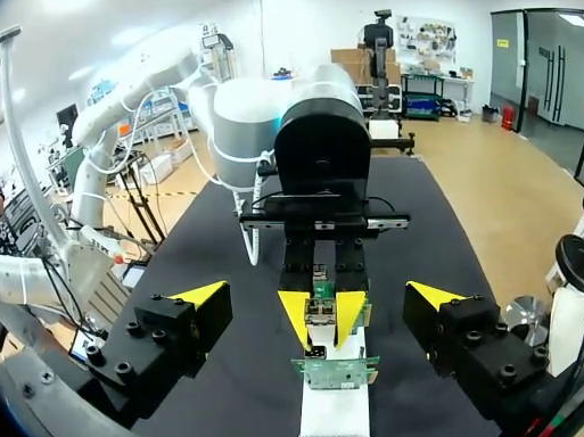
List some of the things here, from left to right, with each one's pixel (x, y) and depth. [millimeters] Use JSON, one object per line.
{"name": "cardboard box", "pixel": [351, 55], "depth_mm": 2887}
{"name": "red fire extinguisher", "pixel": [508, 115], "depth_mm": 3014}

